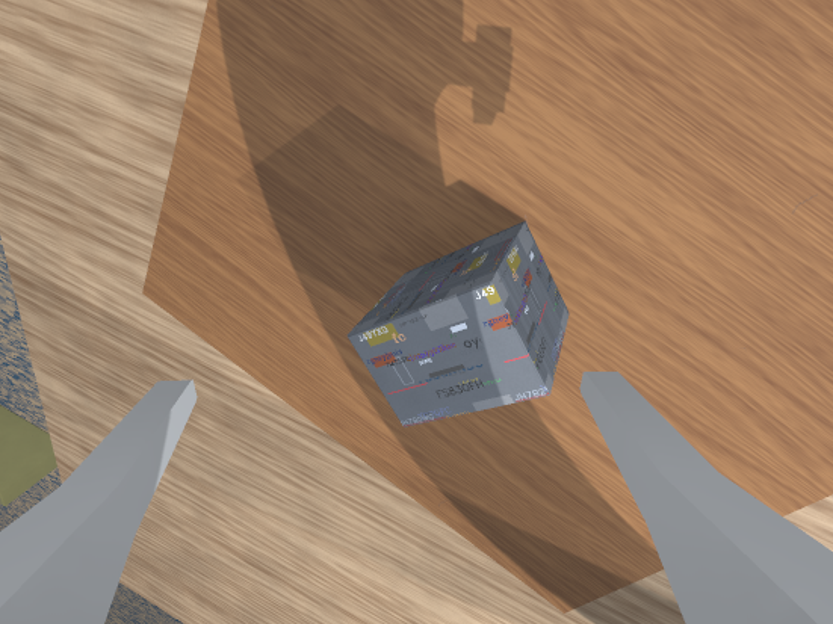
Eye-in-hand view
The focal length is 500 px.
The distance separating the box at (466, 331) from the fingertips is 8.5 centimetres.
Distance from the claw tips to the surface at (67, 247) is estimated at 35.7 centimetres.
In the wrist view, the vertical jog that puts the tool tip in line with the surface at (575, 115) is 4.0 centimetres up.
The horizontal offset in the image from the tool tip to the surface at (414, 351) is 1.1 centimetres right.
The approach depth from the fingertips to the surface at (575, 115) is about 12.6 centimetres.
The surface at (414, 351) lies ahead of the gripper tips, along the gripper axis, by 8.3 centimetres.
